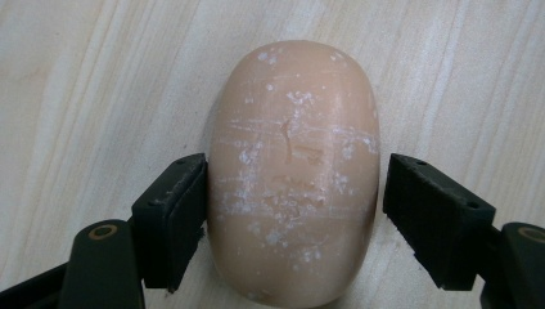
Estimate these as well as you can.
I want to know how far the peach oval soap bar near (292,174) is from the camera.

The depth is 74 millimeters.

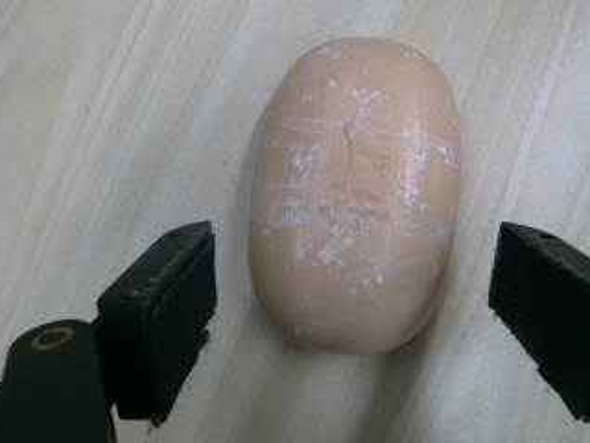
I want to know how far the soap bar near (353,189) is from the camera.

The depth is 105 millimeters.

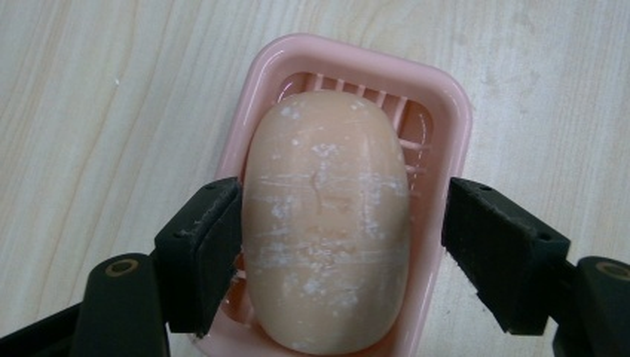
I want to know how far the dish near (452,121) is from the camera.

The depth is 117 millimeters.

